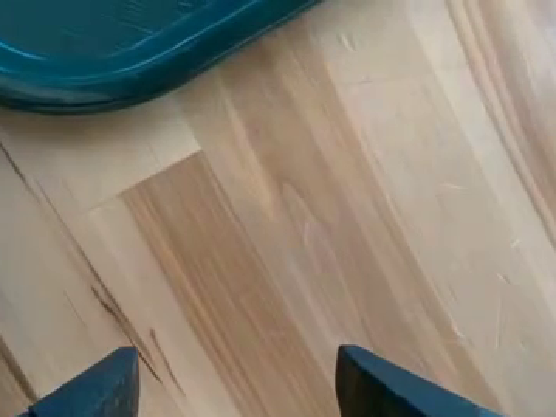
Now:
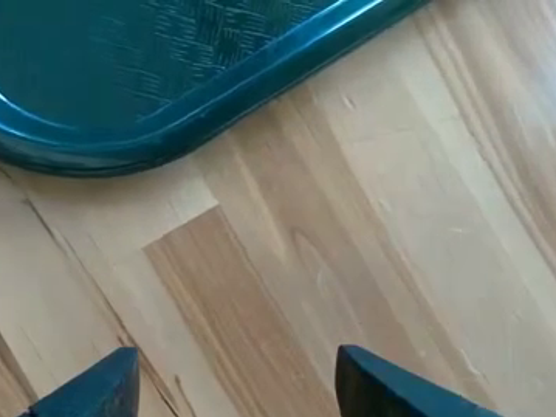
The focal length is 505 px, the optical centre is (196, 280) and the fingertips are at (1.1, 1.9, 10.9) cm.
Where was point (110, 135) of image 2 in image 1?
[85, 67]
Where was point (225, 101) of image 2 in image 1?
[213, 33]
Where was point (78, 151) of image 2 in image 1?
[49, 84]
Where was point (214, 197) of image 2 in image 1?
[197, 141]
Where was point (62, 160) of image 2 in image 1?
[31, 94]
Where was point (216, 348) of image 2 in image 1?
[193, 301]
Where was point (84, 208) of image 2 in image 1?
[57, 149]
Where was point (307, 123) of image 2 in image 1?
[301, 61]
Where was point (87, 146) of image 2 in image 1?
[59, 79]
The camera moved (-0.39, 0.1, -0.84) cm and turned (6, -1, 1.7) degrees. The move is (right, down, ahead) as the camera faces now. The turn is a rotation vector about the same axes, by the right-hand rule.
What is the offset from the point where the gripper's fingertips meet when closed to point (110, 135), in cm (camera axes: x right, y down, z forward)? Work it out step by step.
Match in image 1: (85, 67)
Lens distortion: small
With the camera's turn undone = (85, 67) rotated by (-6, 1, -1.7) degrees = (93, 131)
Parallax in x = 93 - 110 = -17 px
Pixels from centre = 93 - 196 = -103 px
Depth = (focal length * move right - pixels from centre * move ahead) / parallax = (505 * (-0.39) - (-103) * (-0.84)) / (-17) = (-196.95 - 86.52) / (-17) = -283.47 / (-17) = 16.7 cm
Right of the camera = (x - centre x) * depth / focal length = (110 - 196) * 16.7 / 505 = -2.8 cm
Down from the camera = (y - centre y) * depth / focal length = (135 - 280) * 16.7 / 505 = -4.8 cm
From the fingertips = (right, down, depth) - fingertips = (-2.8, -4.8, 16.7) - (1.1, 1.9, 10.9) = (-3.9, -6.7, 5.8) cm
Between the fingers? no
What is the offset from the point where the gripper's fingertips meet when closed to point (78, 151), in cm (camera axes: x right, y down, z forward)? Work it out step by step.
Match in image 1: (49, 84)
Lens distortion: small
With the camera's turn undone = (49, 84) rotated by (-6, 1, -1.7) degrees = (58, 148)
Parallax in x = 58 - 78 = -20 px
Pixels from centre = 58 - 196 = -138 px
Depth = (focal length * move right - pixels from centre * move ahead) / parallax = (505 * (-0.39) - (-138) * (-0.84)) / (-20) = (-196.95 - 115.92) / (-20) = -312.87 / (-20) = 15.6 cm
Right of the camera = (x - centre x) * depth / focal length = (78 - 196) * 15.6 / 505 = -3.6 cm
Down from the camera = (y - centre y) * depth / focal length = (151 - 280) * 15.6 / 505 = -4.0 cm
From the fingertips = (right, down, depth) - fingertips = (-3.6, -4.0, 15.6) - (1.1, 1.9, 10.9) = (-4.7, -5.9, 4.7) cm
Between the fingers? no
